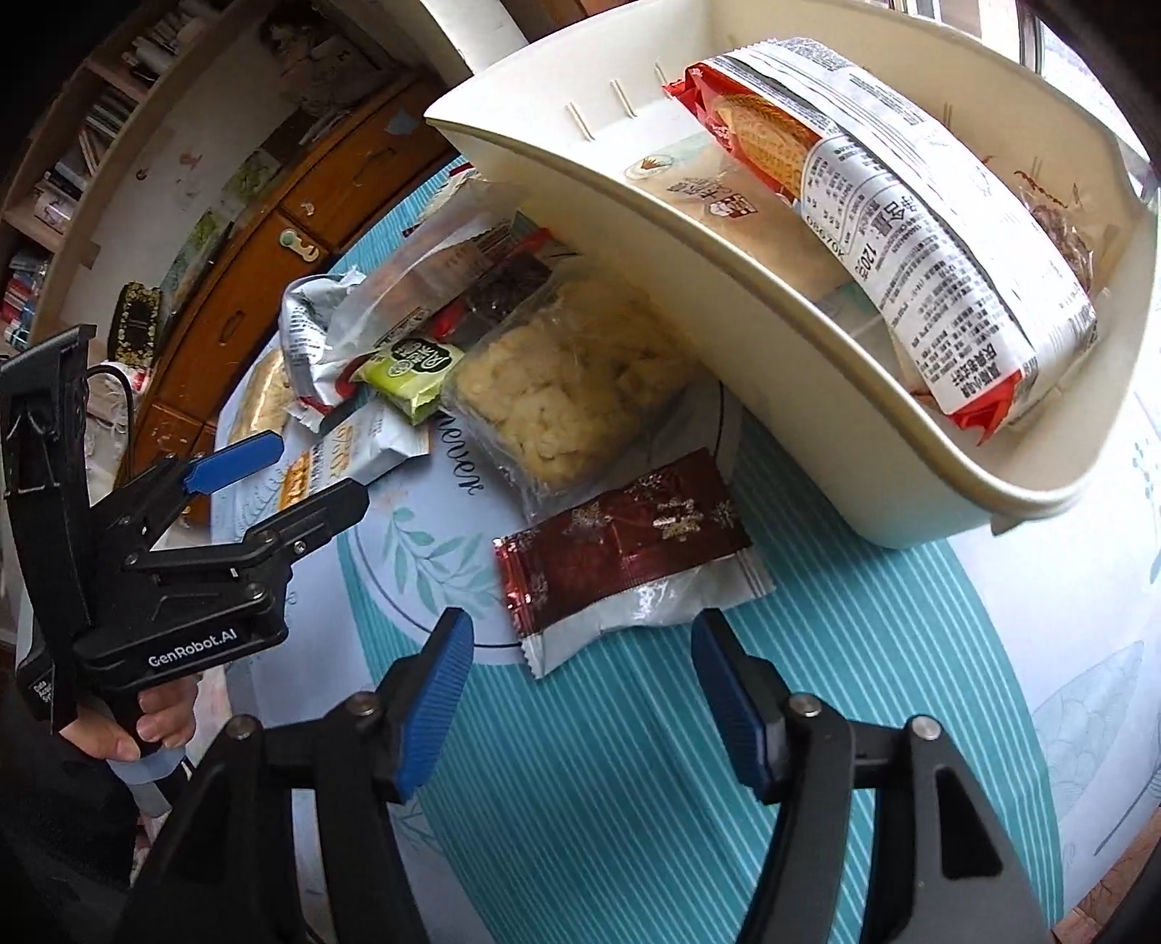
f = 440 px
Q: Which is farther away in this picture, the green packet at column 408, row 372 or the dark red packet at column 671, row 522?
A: The green packet is further away.
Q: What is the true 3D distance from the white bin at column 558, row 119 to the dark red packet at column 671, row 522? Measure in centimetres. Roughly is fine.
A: Somewhere around 27 centimetres.
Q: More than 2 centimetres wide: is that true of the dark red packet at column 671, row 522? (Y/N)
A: Y
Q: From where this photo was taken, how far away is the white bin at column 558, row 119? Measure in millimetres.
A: It's roughly 212 millimetres from the lens.
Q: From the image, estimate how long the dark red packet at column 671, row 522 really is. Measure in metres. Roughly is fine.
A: I'd say 0.09 metres.
